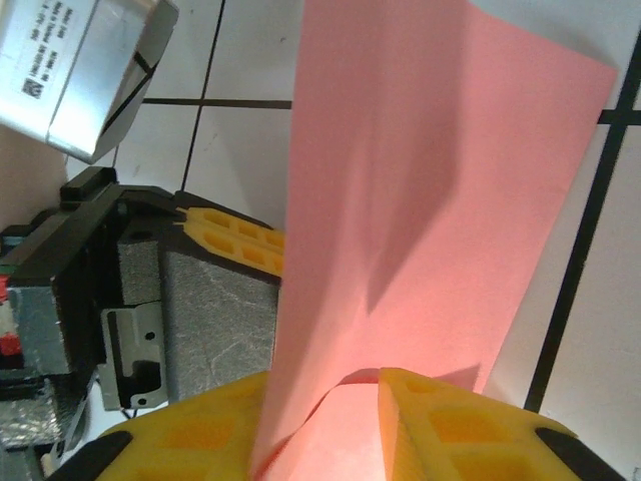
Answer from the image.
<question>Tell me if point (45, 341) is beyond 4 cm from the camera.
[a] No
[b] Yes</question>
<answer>[b]</answer>
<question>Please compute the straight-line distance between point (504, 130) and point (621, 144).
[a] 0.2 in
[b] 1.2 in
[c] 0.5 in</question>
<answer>[b]</answer>
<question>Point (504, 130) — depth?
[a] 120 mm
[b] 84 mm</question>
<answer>[a]</answer>
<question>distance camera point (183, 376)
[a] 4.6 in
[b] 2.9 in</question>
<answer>[a]</answer>
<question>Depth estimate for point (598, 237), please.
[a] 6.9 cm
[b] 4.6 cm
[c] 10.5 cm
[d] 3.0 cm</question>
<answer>[c]</answer>
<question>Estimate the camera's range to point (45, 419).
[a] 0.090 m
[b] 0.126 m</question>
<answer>[a]</answer>
